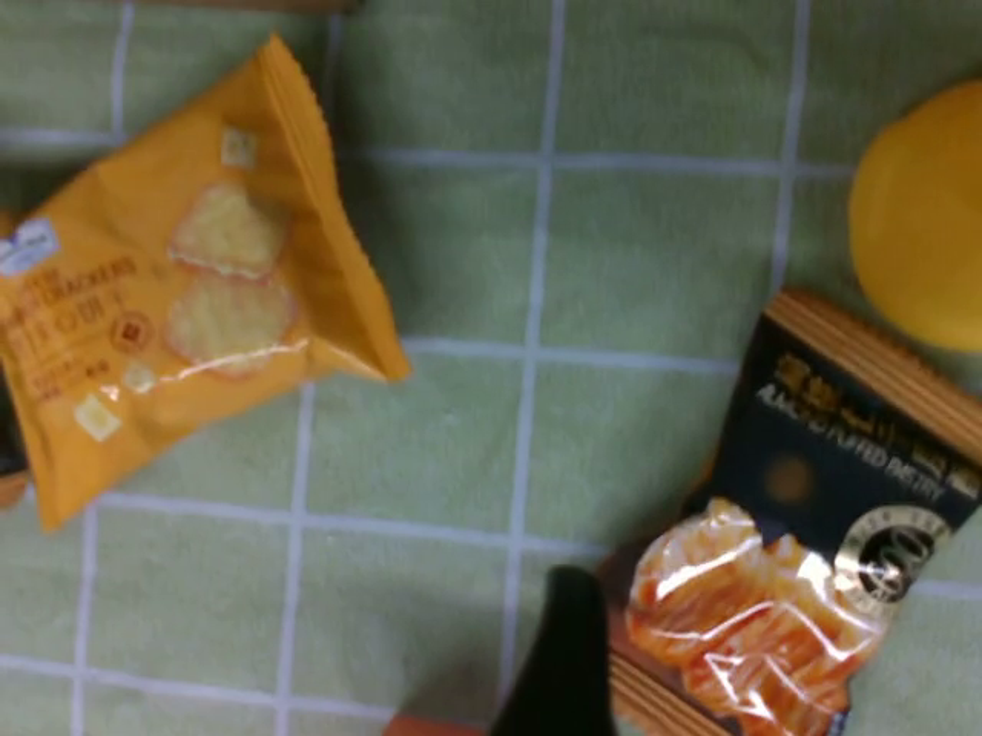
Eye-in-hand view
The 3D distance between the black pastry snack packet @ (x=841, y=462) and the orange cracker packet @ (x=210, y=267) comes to 0.123m.
